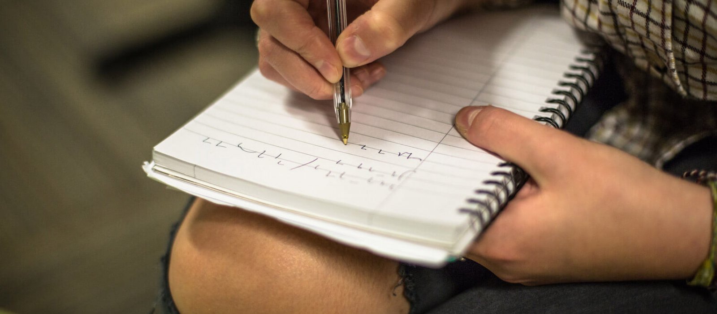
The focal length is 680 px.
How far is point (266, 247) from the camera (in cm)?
31.6
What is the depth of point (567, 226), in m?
0.284
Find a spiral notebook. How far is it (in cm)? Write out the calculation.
Position in the image: (388, 139)
Edges: (155, 178), (596, 75)
Apparent span = √((596 − 155)² + (178 − 75)²) = 453 px
True span ≈ 21.3 cm
Distance = focal length × true span ÷ apparent span = 680 × 21.3 ÷ 453 = 32.0 cm
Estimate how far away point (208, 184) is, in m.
0.307
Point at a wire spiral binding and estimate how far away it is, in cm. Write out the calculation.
Position in the image: (556, 119)
Edges: (472, 225), (597, 49)
Apparent span = √((597 − 472)² + (225 − 49)²) = 216 px
True span ≈ 10.3 cm
Distance = focal length × true span ÷ apparent span = 680 × 10.3 ÷ 216 = 32.4 cm
